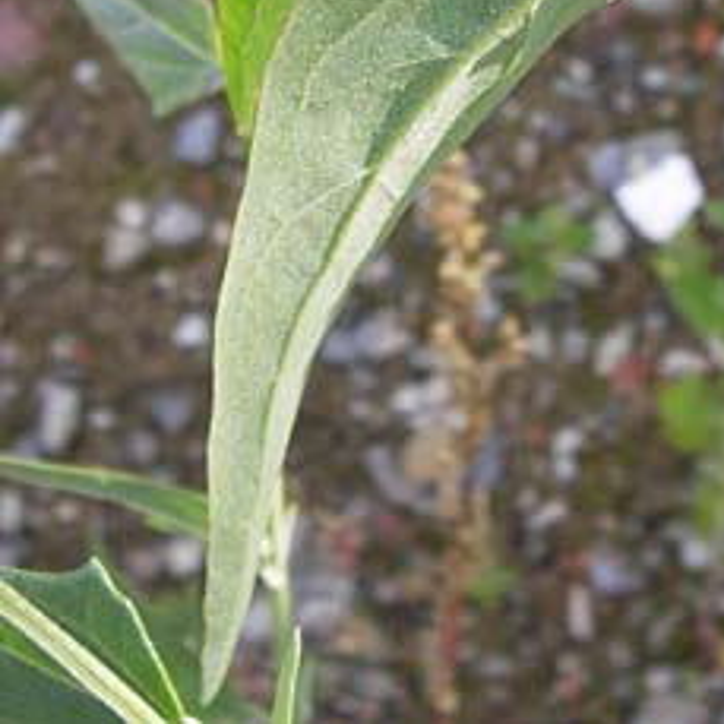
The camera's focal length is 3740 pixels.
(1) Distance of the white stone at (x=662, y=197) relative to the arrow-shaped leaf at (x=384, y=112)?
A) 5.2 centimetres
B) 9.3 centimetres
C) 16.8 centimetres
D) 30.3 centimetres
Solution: D
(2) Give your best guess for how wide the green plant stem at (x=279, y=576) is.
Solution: 0.3 centimetres
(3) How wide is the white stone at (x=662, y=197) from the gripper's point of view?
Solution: 1.4 centimetres
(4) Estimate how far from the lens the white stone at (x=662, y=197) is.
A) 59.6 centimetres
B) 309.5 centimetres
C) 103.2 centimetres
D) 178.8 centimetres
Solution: A
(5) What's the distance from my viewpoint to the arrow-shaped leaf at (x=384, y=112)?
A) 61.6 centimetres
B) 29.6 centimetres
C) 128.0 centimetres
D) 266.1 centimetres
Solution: B
